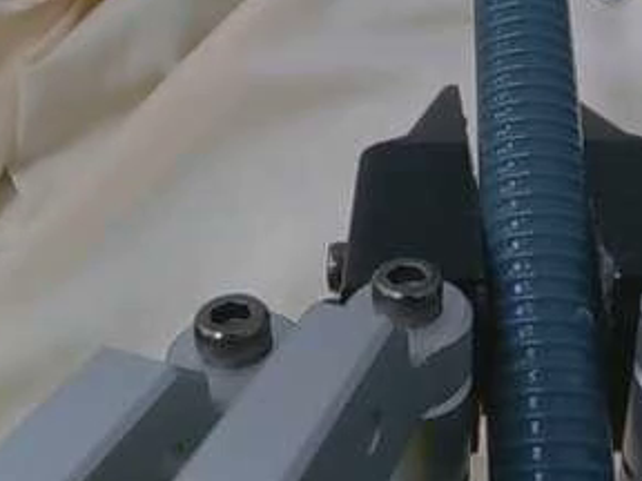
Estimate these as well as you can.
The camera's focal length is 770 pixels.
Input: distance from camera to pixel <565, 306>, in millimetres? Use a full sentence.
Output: The camera sees pixel <565, 306> at a depth of 125 mm.
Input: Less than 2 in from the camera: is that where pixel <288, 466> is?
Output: no
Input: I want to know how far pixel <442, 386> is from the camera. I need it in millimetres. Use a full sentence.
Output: Relative to the camera, pixel <442, 386> sits at a depth of 112 mm.
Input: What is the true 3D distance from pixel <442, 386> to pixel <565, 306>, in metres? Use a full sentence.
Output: From pixel <442, 386> to pixel <565, 306> it is 0.028 m.
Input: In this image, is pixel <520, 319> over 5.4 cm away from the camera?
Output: yes
